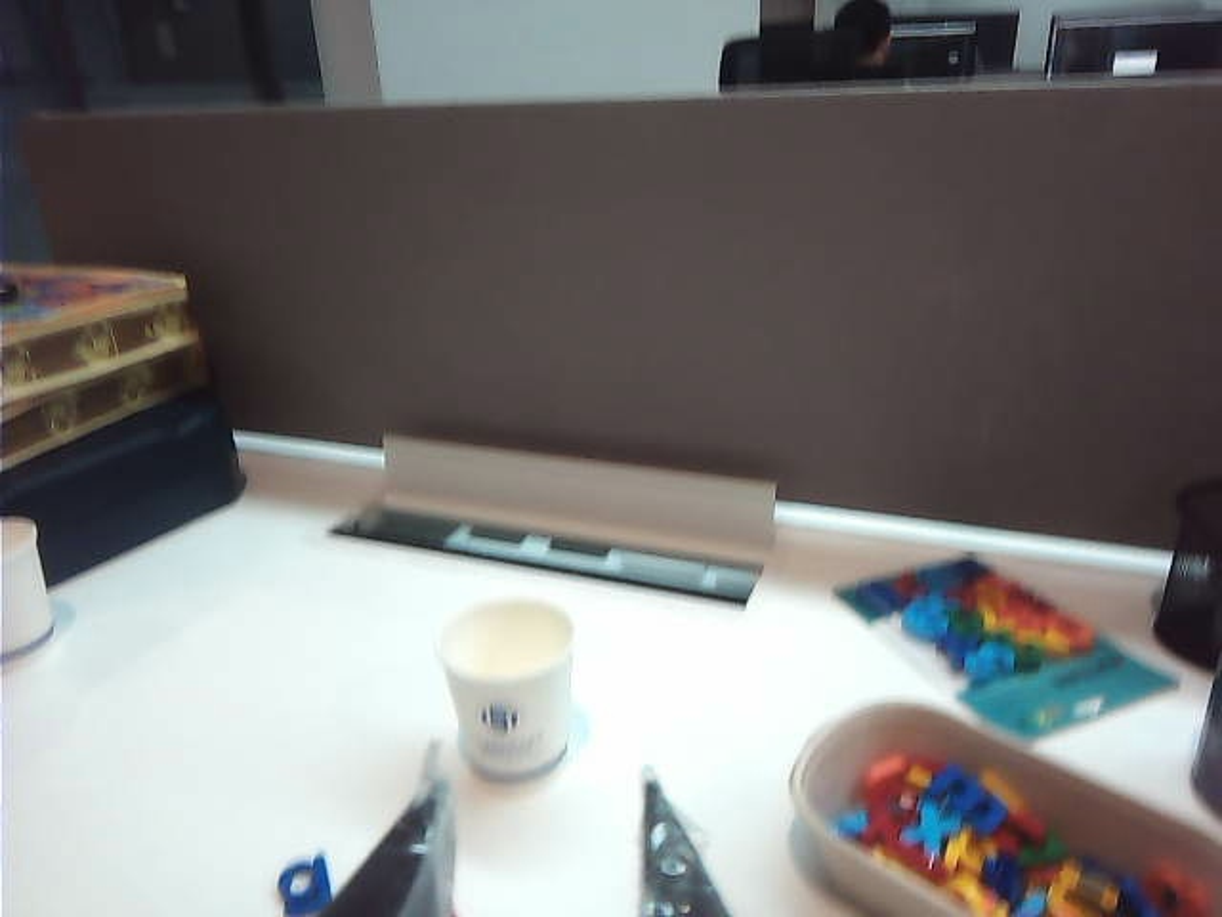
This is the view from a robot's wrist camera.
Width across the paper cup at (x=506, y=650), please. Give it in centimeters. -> about 5.9cm
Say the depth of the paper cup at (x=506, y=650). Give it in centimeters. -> about 48.4cm
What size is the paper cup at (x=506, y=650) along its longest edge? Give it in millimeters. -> about 91mm
